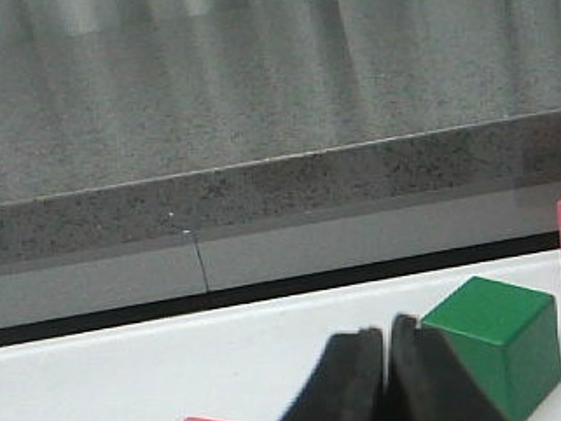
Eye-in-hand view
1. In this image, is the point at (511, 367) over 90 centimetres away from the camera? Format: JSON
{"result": false}
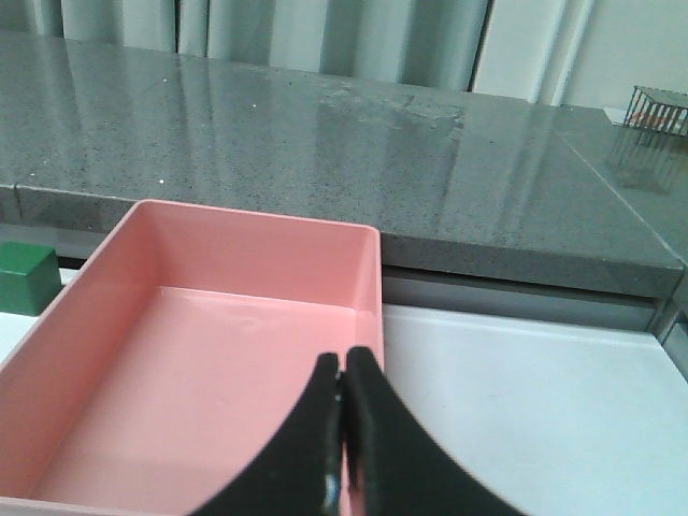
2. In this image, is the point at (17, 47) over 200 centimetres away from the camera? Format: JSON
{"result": false}
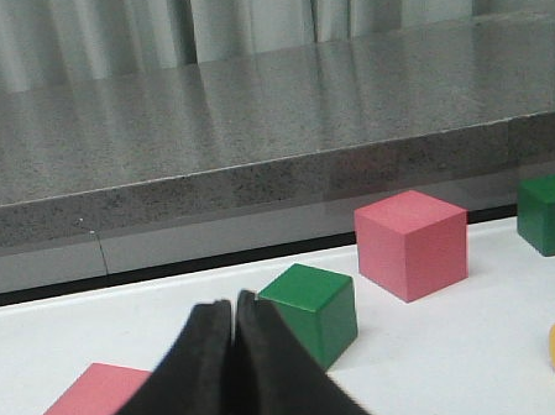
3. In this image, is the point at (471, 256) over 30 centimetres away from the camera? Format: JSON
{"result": true}
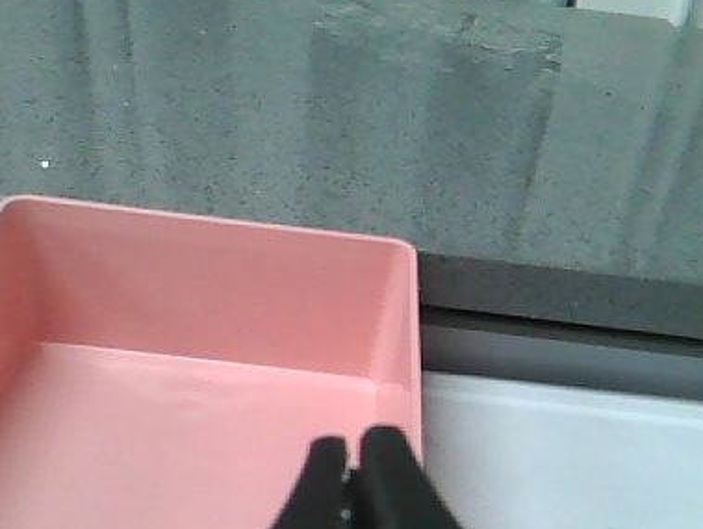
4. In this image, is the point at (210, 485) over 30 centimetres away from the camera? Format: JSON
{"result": true}
